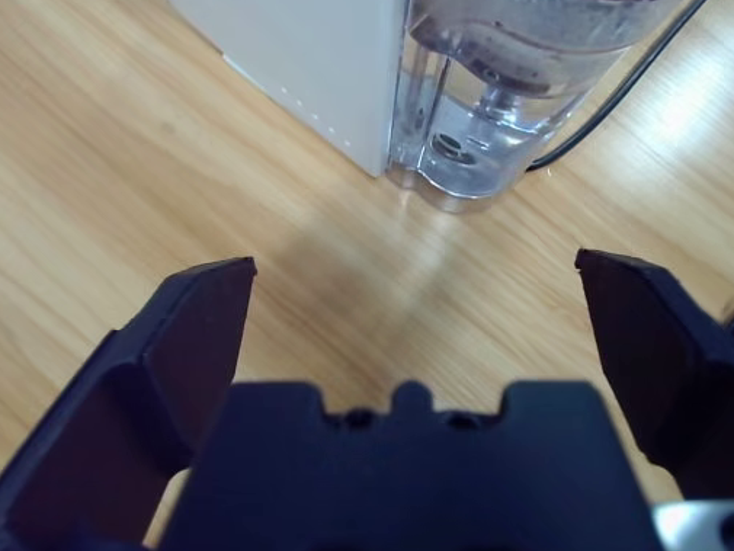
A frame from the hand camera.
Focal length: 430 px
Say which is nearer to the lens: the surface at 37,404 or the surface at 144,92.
the surface at 37,404
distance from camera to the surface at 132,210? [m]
0.259 m
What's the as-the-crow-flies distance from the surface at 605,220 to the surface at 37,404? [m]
0.338 m
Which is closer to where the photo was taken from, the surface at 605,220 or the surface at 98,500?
the surface at 98,500
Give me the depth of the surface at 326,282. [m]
0.252 m
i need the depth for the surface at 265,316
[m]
0.247 m
